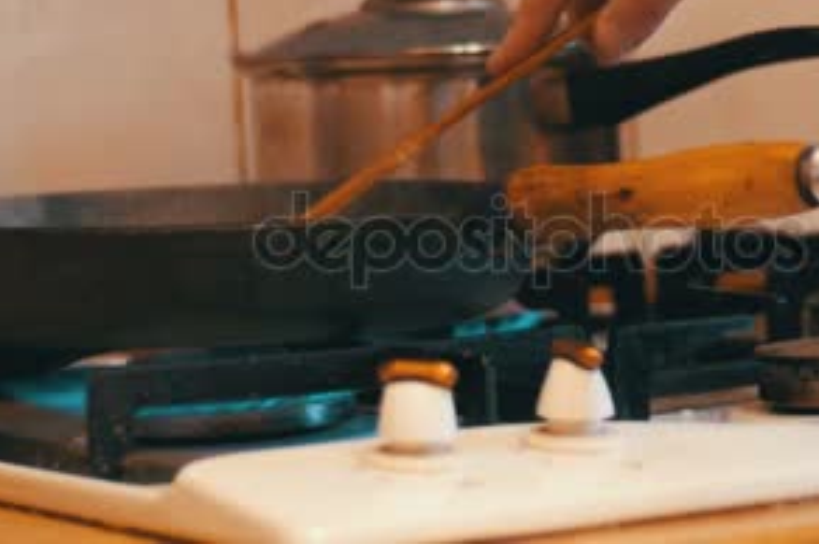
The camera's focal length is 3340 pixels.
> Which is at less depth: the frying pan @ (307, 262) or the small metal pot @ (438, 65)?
The frying pan
